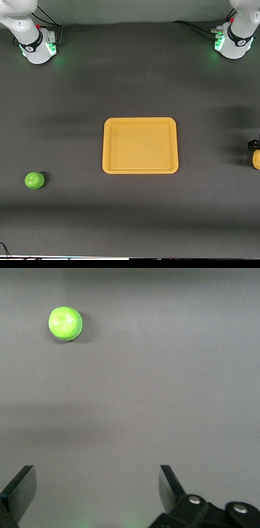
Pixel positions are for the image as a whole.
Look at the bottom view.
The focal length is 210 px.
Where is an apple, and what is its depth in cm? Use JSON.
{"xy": [65, 324], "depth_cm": 44.9}
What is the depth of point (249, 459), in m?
0.596
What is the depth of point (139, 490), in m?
0.624
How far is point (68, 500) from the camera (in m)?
0.634
